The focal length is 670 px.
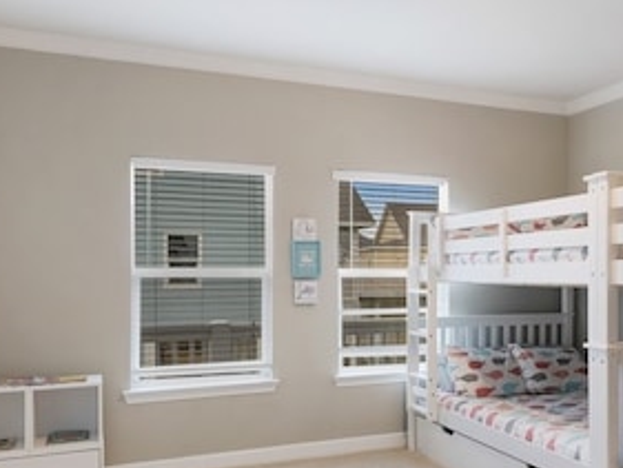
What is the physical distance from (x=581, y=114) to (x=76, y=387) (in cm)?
399

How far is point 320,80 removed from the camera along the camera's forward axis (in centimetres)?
461

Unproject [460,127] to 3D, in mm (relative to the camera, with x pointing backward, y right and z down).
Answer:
(-4928, 1116, -784)

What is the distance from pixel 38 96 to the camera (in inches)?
163

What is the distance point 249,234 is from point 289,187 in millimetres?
405

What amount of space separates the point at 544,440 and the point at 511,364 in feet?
3.66

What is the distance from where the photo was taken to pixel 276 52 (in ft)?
13.9

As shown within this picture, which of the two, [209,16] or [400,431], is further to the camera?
[400,431]

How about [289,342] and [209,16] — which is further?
[289,342]

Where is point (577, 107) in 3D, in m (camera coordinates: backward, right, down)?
(-5.05, 2.07, -0.98)

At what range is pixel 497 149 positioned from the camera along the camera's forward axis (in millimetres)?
5008

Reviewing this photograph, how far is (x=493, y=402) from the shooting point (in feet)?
13.0

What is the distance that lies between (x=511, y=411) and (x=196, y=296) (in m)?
2.11

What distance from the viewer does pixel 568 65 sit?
4.24m

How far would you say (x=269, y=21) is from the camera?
374 centimetres

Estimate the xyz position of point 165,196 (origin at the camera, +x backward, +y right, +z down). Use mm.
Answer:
(-4397, -892, -227)

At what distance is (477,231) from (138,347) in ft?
7.33

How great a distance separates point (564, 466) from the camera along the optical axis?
9.93 ft

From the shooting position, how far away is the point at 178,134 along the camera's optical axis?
4344 mm

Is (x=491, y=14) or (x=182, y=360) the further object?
(x=182, y=360)

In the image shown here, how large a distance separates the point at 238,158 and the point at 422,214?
4.25ft
